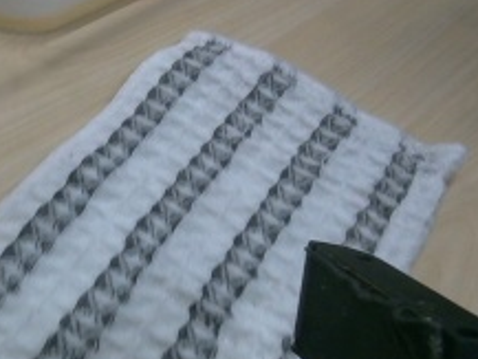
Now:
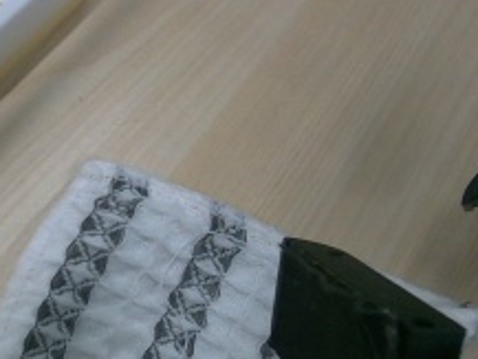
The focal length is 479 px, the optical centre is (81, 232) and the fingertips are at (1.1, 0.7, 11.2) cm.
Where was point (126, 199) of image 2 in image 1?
[213, 50]
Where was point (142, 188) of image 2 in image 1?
[226, 46]
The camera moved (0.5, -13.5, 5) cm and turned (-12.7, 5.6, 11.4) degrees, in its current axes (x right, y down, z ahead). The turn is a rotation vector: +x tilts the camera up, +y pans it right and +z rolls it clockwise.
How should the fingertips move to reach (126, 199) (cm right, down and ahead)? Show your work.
In image 1: (213, 50)
Lens distortion: small
Without the rotation = (213, 50) rotated by (12.7, -5.6, -11.4) degrees = (124, -101)
Shift in y = -101 - 199 = -300 px
Pixels from centre = -101 - 232 = -333 px
Depth = (focal length × move down - pixels from centre × move ahead) / shift = (479 × (-13.5) - (-333) × 5) / (-300) = (-6466.5 - (-1665)) / (-300) = -4801.5 / (-300) = 16.0 cm
Right of the camera = (x - centre x) × depth / focal length = (126 - 81) × 16.0 / 479 = 1.5 cm
Down from the camera = (y - centre y) × depth / focal length = (199 - 232) × 16.0 / 479 = -1.1 cm
Offset = (right, down, depth) - fingertips = (1.5, -1.1, 16.0) - (1.1, 0.7, 11.2) = (0.4, -1.8, 4.8) cm
Would the fingertips close on that exact spot? no
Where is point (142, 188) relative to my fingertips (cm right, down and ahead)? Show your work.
In image 1: (226, 46)
Lens distortion: small
Without the rotation = (226, 46) rotated by (12.7, -5.6, -11.4) degrees = (137, -108)
Shift in y = -108 - 188 = -296 px
Pixels from centre = -108 - 232 = -340 px
Depth = (focal length × move down - pixels from centre × move ahead) / shift = (479 × (-13.5) - (-340) × 5) / (-296) = (-6466.5 - (-1700)) / (-296) = -4766.5 / (-296) = 16.1 cm
Right of the camera = (x - centre x) × depth / focal length = (142 - 81) × 16.1 / 479 = 2.1 cm
Down from the camera = (y - centre y) × depth / focal length = (188 - 232) × 16.1 / 479 = -1.5 cm
Offset = (right, down, depth) - fingertips = (2.1, -1.5, 16.1) - (1.1, 0.7, 11.2) = (1.0, -2.2, 4.9) cm
Would the fingertips close on that exact spot? no
